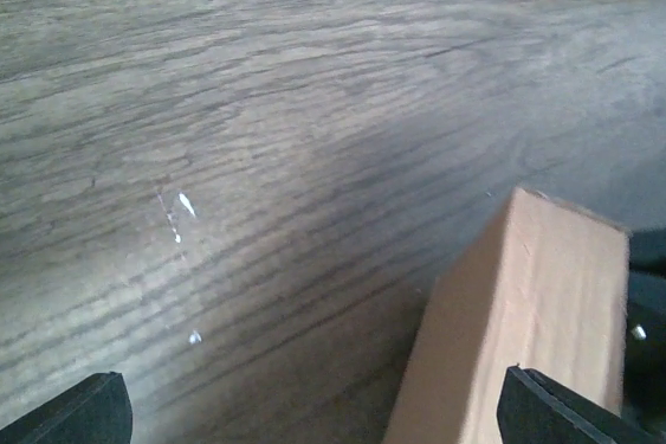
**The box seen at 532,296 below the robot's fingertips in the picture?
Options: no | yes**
no

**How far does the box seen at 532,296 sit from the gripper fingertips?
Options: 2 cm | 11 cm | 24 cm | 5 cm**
11 cm

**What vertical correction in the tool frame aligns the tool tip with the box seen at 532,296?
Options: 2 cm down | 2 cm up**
2 cm down

